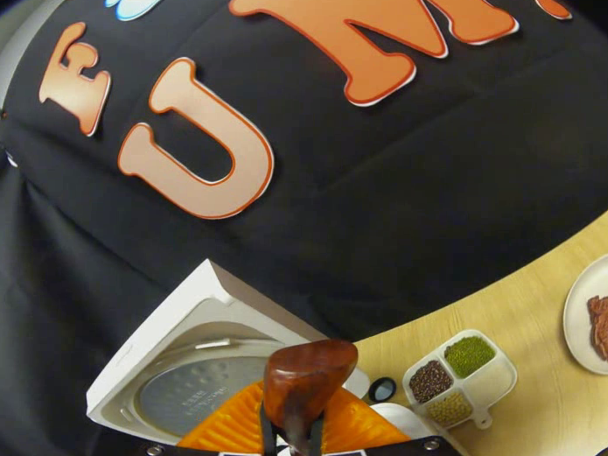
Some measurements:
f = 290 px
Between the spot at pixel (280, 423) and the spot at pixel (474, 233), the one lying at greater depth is the spot at pixel (474, 233).
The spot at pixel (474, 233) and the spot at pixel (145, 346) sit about 55.1 cm from each other.
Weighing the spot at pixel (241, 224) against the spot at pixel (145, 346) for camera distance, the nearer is the spot at pixel (145, 346).
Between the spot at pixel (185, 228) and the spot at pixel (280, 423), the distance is 59.7 cm.
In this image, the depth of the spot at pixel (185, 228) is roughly 60.9 cm.
